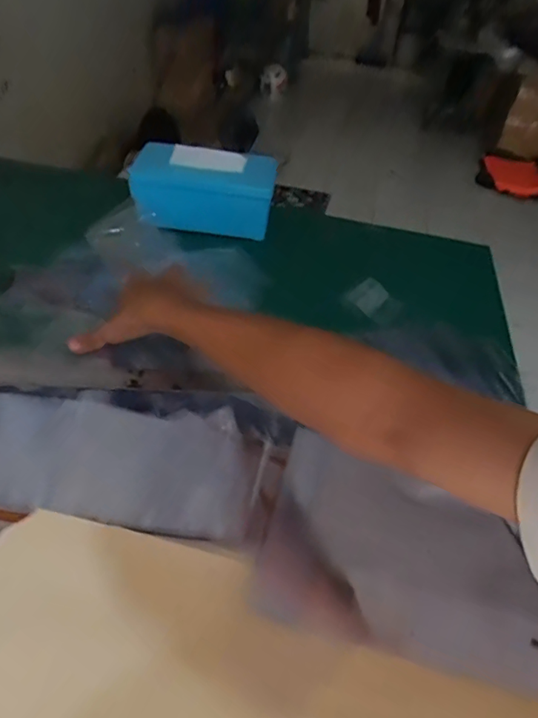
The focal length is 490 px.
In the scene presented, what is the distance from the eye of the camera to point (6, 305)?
0.637 metres

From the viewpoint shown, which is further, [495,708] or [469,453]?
[495,708]

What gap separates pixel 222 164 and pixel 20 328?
1.395 feet

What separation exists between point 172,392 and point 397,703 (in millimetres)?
326

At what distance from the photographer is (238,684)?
33.7 centimetres

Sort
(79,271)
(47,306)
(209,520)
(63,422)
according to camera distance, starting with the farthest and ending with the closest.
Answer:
(79,271) → (47,306) → (63,422) → (209,520)

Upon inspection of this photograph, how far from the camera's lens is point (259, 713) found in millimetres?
329

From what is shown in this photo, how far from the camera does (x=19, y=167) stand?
880 mm

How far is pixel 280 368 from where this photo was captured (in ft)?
1.238

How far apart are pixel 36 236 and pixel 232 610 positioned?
2.168 ft

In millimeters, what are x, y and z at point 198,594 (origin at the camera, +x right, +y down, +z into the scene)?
(-53, 175, 363)

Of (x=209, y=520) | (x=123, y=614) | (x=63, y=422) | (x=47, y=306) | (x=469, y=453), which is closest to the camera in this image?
(x=469, y=453)

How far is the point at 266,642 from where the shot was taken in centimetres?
35.7

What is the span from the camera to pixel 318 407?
35.8cm

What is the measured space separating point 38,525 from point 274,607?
18.5 centimetres

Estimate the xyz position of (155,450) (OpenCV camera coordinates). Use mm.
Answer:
(-105, 85, 453)

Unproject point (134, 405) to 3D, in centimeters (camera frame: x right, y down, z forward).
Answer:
(-13.8, 4.8, 50.2)

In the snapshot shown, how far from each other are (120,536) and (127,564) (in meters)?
0.020

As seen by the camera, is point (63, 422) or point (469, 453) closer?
point (469, 453)

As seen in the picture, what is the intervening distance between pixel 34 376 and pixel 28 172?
537mm

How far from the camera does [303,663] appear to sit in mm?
354

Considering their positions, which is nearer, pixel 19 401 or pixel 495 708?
pixel 495 708

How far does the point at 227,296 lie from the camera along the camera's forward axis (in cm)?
69.2
